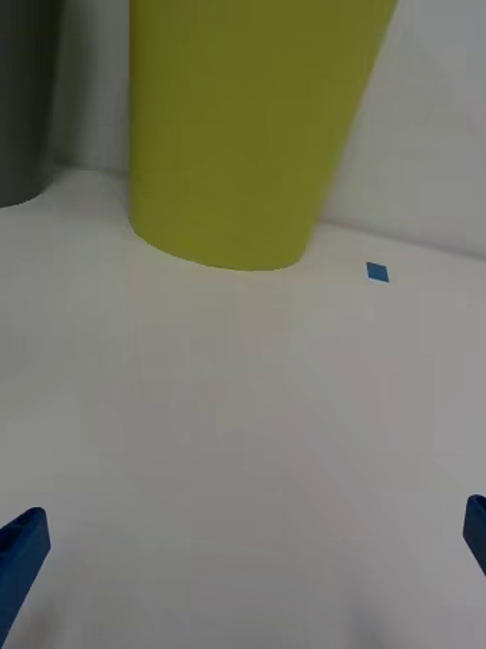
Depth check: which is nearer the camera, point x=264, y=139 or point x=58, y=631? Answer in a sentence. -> The nearer one is point x=58, y=631.
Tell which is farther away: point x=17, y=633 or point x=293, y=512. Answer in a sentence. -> I'd go with point x=293, y=512.
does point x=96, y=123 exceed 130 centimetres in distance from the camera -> No
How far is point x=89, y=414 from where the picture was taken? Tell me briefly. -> Somewhere near 26.8 centimetres.
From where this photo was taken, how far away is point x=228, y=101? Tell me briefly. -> 38.0 centimetres, roughly.
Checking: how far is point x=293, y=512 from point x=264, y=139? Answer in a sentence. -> My estimate is 26.2 centimetres.
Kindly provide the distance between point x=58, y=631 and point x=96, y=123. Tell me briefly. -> Straight line: 50.2 centimetres.
